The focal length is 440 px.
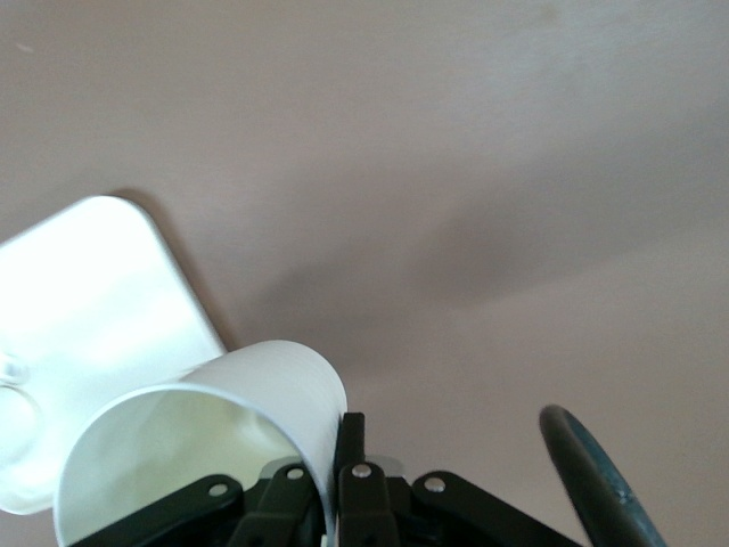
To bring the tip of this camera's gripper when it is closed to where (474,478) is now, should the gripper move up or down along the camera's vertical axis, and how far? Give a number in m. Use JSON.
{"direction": "down", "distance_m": 0.096}

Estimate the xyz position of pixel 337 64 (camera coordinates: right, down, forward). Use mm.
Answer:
(-18, -127, 264)

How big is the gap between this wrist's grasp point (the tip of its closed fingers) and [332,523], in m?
0.050

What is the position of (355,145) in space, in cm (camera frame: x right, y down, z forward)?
(-0.7, -8.2, 27.7)

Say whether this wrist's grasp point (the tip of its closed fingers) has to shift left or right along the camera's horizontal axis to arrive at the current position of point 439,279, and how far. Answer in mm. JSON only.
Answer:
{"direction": "right", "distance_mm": 59}

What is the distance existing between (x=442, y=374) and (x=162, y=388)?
0.753ft

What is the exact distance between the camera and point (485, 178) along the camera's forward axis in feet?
0.890

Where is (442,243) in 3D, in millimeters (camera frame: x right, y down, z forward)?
(49, -21, 287)

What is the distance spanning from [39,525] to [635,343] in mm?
561

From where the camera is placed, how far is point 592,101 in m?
0.250

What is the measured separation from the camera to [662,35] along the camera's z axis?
23.6cm

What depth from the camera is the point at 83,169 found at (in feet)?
1.017

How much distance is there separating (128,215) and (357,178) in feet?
0.549

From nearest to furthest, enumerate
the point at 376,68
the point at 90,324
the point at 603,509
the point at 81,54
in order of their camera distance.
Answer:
the point at 603,509, the point at 376,68, the point at 81,54, the point at 90,324

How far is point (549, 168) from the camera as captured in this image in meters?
0.264

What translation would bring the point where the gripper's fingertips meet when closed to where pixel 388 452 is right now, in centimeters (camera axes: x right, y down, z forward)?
(2.8, 7.9, 17.9)

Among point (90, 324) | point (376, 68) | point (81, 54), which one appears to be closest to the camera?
point (376, 68)

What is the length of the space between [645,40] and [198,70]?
0.858 feet

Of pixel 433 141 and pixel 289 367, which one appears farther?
pixel 433 141

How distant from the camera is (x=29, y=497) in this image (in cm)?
41.6

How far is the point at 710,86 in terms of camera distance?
9.42 inches

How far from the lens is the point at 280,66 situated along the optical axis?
0.270 metres

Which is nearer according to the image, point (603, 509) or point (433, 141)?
point (603, 509)

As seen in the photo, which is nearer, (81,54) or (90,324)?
(81,54)

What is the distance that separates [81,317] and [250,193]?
0.593ft

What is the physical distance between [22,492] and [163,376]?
0.216 m

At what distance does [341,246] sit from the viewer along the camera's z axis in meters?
0.298
